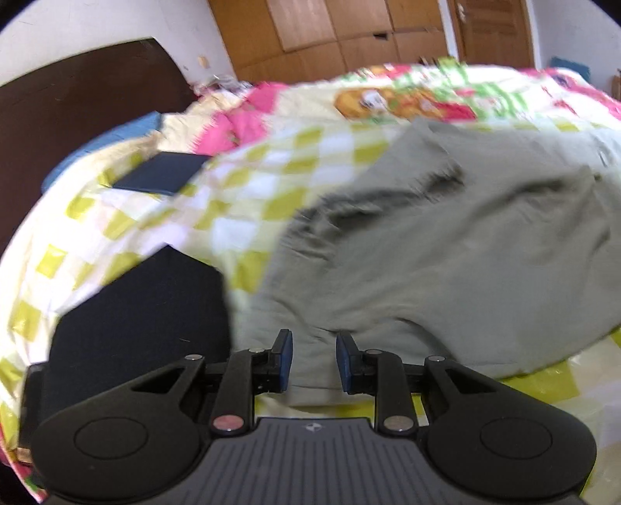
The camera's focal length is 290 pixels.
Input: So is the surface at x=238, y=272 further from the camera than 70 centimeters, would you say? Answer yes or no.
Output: no
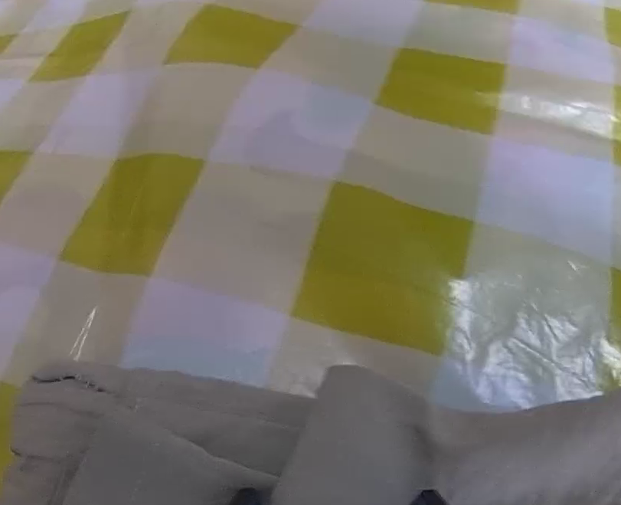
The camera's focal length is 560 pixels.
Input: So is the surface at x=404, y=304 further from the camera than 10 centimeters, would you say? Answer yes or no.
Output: yes
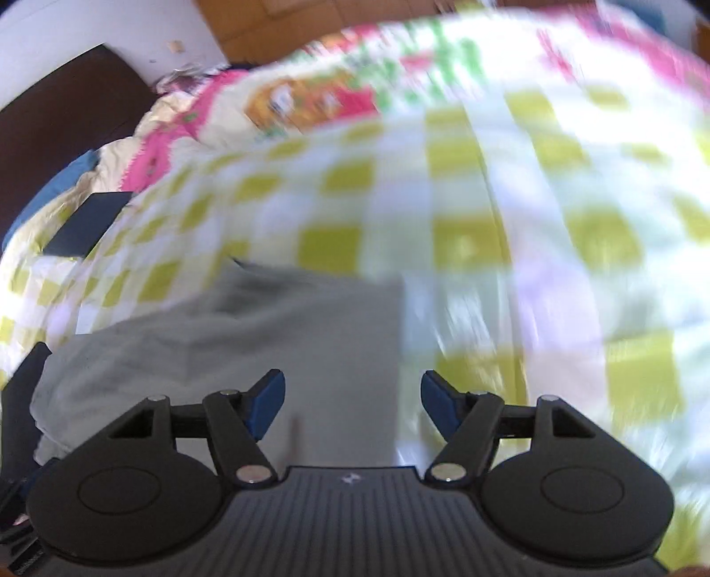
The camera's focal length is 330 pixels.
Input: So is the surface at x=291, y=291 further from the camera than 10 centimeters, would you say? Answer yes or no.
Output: yes
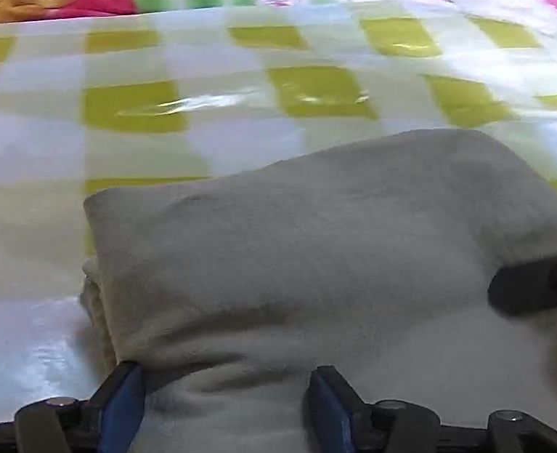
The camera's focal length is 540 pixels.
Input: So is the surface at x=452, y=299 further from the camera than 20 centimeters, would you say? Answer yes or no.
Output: no
